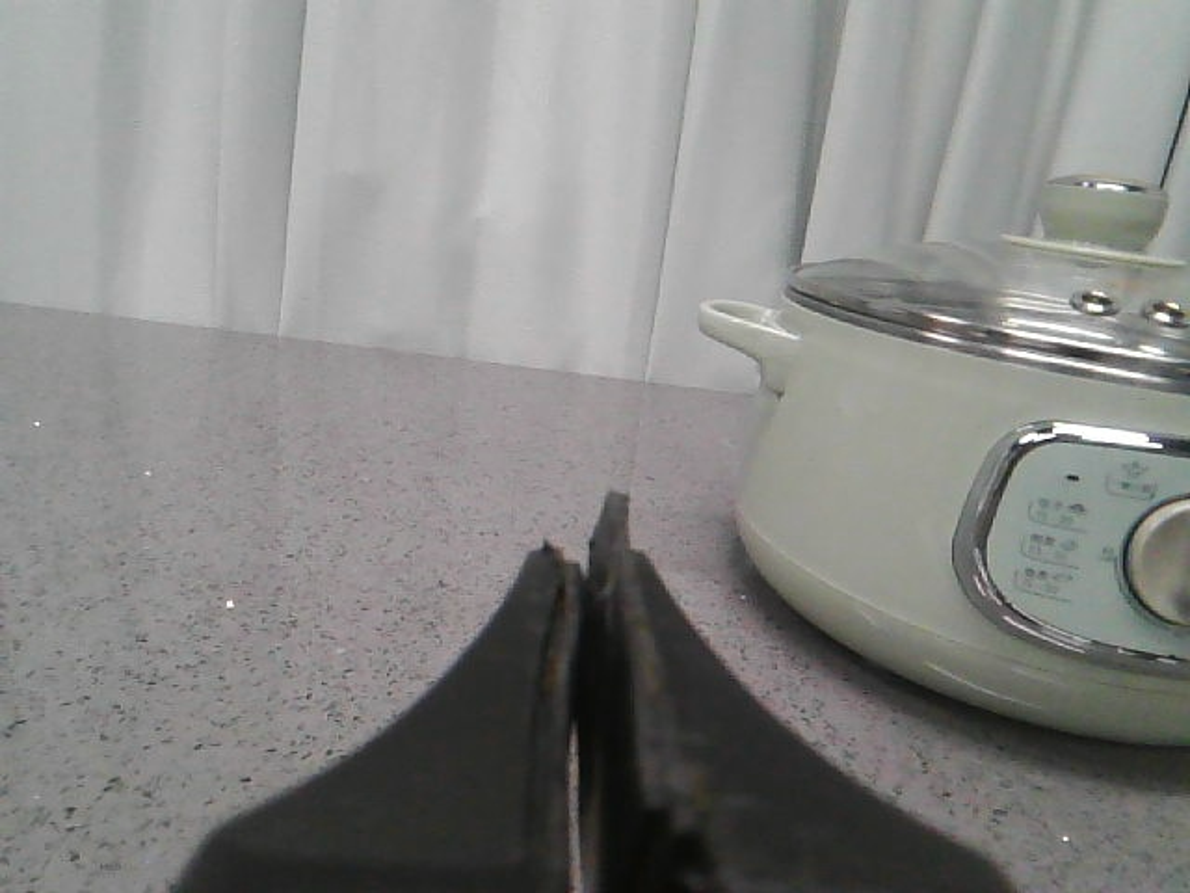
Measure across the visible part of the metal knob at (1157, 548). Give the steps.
Real size ≈ 3.2 cm
Opposite edges: (1157, 508), (1157, 614)
Size in the image = 614 - 508 = 106 px
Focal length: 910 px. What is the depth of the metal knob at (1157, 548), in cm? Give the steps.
Distance = focal length × real size / size in the image = 910 × 3.2 / 106 = 27.5 cm
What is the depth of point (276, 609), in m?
0.34
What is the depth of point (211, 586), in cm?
35.5
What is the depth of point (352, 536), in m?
0.41
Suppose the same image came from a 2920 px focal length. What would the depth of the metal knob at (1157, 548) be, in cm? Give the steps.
Distance = focal length × real size / size in the image = 2920 × 3.2 / 106 = 88.2 cm
